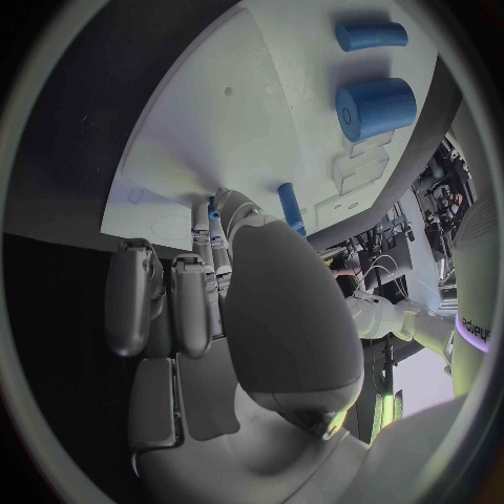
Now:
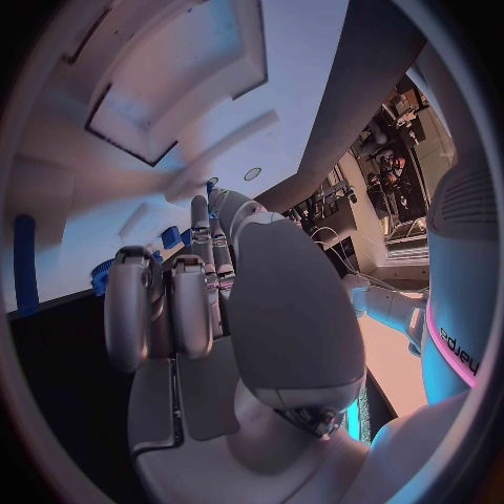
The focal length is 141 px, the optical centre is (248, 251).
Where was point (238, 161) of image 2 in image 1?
[351, 199]
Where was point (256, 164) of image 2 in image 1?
[356, 201]
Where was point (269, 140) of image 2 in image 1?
[366, 190]
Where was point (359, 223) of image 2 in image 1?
[415, 262]
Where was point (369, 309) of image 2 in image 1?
[416, 332]
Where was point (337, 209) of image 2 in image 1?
[394, 245]
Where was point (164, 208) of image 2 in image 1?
[310, 214]
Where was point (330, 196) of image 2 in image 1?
[388, 231]
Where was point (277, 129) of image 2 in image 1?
[370, 186]
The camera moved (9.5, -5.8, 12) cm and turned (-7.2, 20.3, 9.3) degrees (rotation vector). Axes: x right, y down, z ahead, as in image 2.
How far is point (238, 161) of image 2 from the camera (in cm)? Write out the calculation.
In image 1: (351, 199)
Lens distortion: too large to triangulate
Depth ≈ 11.9 cm
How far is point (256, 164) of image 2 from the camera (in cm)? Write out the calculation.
In image 1: (356, 201)
Lens distortion: too large to triangulate
Depth ≈ 13.9 cm
